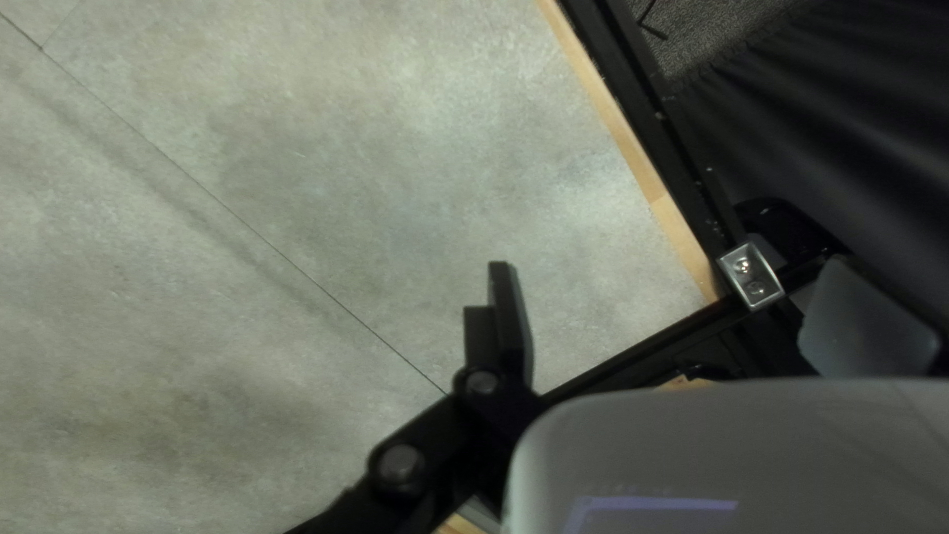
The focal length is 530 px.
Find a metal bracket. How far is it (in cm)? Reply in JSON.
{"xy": [743, 262], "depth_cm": 28.2}
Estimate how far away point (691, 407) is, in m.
0.079
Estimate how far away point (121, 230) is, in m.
0.257
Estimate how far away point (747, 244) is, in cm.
27.8
